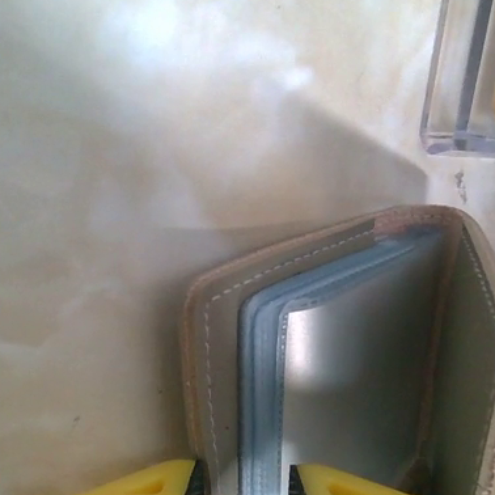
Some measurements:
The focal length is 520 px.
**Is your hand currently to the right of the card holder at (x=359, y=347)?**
No.

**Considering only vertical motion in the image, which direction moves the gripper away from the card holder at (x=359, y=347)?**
down

